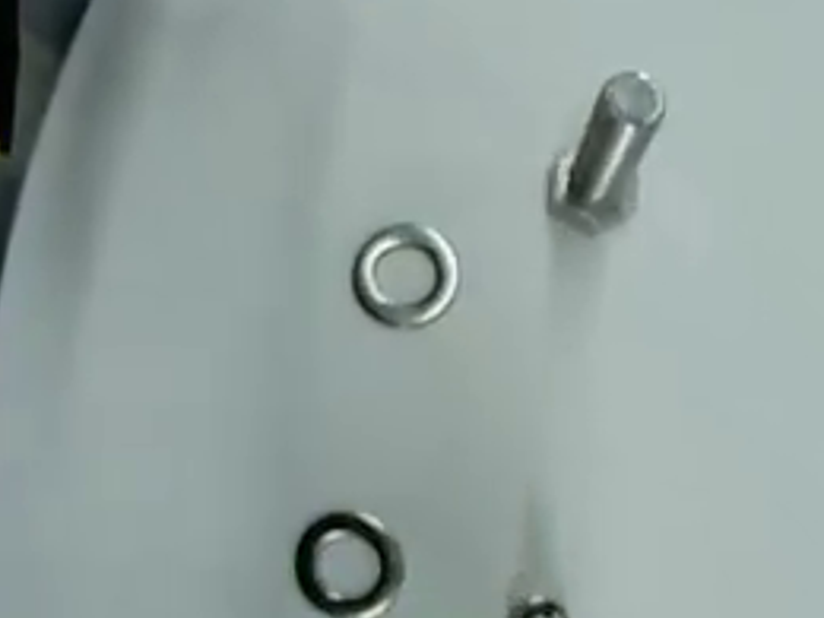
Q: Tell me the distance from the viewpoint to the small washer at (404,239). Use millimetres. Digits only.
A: 225
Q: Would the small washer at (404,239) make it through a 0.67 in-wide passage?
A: no
